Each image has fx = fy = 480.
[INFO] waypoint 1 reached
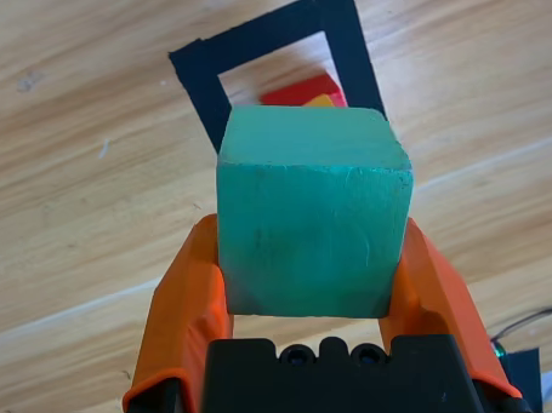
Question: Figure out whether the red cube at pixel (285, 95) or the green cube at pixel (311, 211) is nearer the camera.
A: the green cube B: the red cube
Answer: A

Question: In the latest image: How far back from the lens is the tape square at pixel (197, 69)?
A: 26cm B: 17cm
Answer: A

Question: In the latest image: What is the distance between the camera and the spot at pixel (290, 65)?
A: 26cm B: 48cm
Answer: A

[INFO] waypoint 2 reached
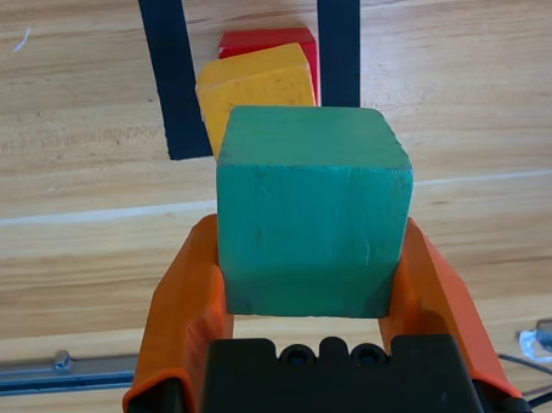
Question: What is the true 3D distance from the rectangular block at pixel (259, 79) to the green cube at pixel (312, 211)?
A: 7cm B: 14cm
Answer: A

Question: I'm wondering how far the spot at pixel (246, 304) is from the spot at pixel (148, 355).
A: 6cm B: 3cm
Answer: B

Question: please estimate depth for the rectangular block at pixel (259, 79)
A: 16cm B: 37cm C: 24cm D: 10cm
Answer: A

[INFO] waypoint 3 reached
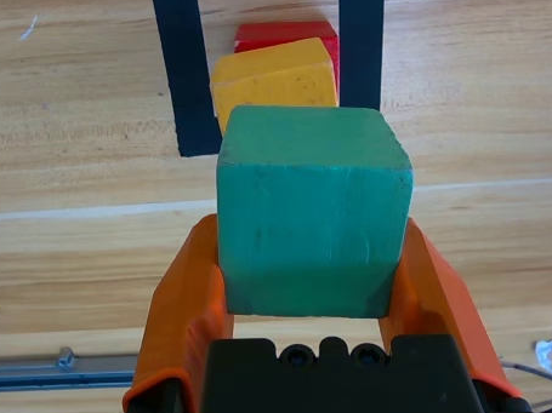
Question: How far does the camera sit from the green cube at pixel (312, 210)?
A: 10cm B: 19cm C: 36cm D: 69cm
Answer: A

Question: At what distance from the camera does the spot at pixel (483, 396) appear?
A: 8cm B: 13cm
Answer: A

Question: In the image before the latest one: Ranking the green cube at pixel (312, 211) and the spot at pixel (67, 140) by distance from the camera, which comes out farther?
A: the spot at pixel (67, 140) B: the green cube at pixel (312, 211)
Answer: A

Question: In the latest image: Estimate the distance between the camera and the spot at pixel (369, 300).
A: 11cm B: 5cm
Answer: A

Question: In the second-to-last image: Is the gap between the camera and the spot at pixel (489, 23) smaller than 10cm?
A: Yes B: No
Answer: B

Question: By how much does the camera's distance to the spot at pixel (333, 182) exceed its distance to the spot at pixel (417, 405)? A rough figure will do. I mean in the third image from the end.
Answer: 3cm

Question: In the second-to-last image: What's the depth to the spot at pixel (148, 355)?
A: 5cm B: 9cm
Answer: B

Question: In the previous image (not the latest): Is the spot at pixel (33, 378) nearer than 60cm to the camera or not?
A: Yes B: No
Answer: A

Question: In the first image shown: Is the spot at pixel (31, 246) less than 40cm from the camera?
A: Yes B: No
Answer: A

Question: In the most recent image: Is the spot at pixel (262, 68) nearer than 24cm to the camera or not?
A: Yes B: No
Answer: A

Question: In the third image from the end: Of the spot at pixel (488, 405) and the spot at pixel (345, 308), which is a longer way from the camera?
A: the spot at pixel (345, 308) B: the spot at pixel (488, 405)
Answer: A

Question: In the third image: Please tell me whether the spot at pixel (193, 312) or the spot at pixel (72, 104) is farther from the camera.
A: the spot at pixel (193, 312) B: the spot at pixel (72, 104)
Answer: B

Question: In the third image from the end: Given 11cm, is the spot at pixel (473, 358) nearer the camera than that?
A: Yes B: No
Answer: A

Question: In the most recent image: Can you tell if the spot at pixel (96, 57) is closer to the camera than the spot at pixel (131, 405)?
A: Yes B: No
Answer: B

